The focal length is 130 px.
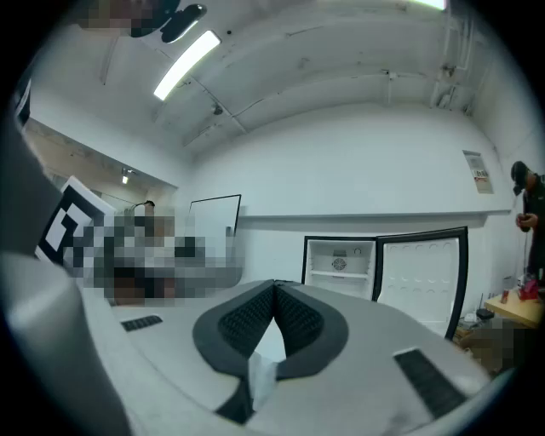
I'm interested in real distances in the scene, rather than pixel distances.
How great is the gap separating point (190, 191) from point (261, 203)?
77.32 inches

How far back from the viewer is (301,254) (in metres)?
1.289

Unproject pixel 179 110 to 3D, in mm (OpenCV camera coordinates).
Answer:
(-1751, -1972, 1668)

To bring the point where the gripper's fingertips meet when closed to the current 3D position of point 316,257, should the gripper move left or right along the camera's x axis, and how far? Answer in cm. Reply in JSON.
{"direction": "right", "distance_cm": 31.7}

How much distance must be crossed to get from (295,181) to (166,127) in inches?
121.50

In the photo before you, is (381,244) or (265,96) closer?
(381,244)

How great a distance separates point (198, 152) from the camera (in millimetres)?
2703

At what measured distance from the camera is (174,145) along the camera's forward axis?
230.5 cm

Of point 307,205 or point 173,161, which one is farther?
point 173,161

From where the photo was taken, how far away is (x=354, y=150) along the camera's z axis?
1.157m

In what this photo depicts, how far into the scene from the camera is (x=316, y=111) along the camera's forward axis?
1.500 m

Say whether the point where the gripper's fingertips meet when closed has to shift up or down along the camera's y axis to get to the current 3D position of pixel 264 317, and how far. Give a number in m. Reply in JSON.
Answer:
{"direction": "down", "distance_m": 0.028}

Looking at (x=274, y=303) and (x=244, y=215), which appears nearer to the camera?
(x=274, y=303)

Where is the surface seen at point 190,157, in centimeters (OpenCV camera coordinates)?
(-204.5, -145.4, 269.9)

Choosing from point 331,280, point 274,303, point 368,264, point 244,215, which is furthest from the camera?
point 244,215

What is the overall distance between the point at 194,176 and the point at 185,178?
0.309 m

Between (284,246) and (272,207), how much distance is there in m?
0.460

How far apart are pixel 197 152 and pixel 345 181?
3.216 metres

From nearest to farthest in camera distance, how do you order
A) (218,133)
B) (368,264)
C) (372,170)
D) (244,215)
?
1. (368,264)
2. (372,170)
3. (244,215)
4. (218,133)

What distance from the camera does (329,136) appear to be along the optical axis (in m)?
1.327

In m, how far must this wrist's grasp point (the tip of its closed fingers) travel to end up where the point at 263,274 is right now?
1.470

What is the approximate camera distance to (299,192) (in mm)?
1349

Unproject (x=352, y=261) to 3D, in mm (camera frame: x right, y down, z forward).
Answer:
(528, 302, 758)

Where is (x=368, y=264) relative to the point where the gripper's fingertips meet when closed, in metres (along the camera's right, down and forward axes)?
(0.563, 0.231, 0.520)

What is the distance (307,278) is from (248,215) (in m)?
1.095

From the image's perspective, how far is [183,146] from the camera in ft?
8.162

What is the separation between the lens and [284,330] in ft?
0.268
